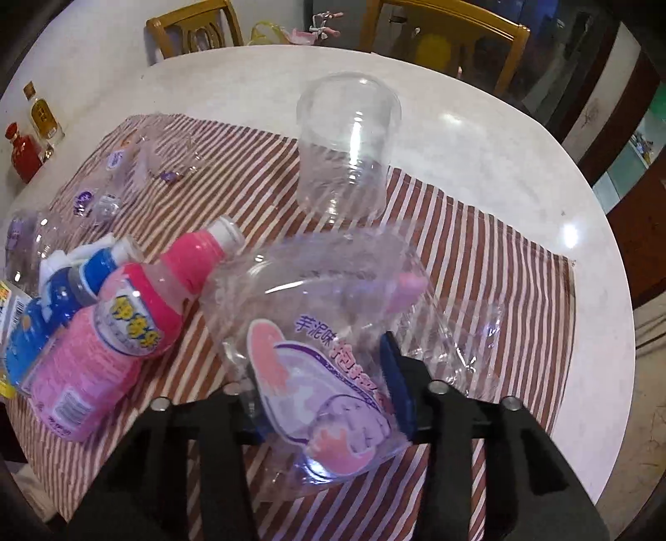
Q1. how far away is the striped cloth at <479, 250> from the camera in this shot
I need it in millimeters. Reply in plain English.
A1. Along the camera's viewing axis, the striped cloth at <479, 250> is 159 mm out.

Q2. Please tell me the depth of the surface at <316, 334> as seen from the camera. I need it in millimeters. Reply in plain English.
A2. From the lens, the surface at <316, 334> is about 86 mm away.

Q3. How far from the surface at <170, 133> is the striped cloth at <479, 250>? I need it in millimeters. Reply in plain English.
A3. The estimated distance from the surface at <170, 133> to the striped cloth at <479, 250> is 328 mm.

Q4. Work out how far the surface at <154, 219> is from the surface at <316, 334>. I need it in millimeters. Reply in plain English.
A4. The surface at <154, 219> and the surface at <316, 334> sit about 166 mm from each other.

Q5. How far is the surface at <170, 133> from where the picture was taken? I need it in millimeters. Reply in plain English.
A5. The z-distance from the camera to the surface at <170, 133> is 212 mm.

Q6. Quick sanity check: the surface at <443, 409> more than 30 mm out from the camera? (Y/N)
A6. Y

Q7. what depth is the surface at <407, 372> at
I need it in millimeters. Reply in plain English.
A7. The camera is separated from the surface at <407, 372> by 86 mm.

